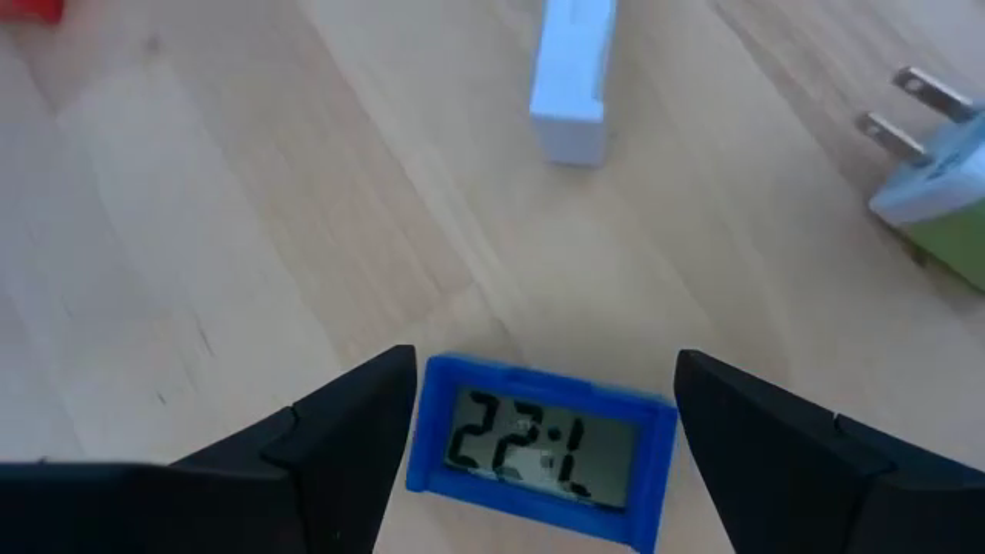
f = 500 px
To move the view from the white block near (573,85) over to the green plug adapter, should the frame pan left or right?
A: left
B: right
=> B: right
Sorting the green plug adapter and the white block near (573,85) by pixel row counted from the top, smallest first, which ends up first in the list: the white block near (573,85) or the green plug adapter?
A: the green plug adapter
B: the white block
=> B: the white block
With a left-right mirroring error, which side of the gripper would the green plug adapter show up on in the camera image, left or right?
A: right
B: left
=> B: left
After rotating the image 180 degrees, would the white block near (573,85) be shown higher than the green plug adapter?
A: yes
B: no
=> B: no
